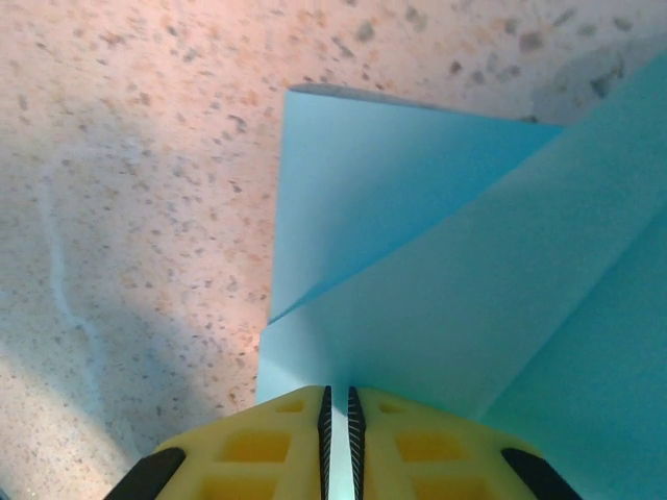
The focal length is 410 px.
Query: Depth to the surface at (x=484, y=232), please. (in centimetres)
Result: 7.3
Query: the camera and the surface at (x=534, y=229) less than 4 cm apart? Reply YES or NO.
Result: NO
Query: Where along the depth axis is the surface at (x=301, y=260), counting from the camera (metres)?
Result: 0.097
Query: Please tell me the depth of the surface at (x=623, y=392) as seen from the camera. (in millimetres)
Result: 69
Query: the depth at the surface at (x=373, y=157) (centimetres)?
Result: 8.0
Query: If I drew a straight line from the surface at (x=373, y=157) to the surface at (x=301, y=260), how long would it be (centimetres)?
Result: 3.1
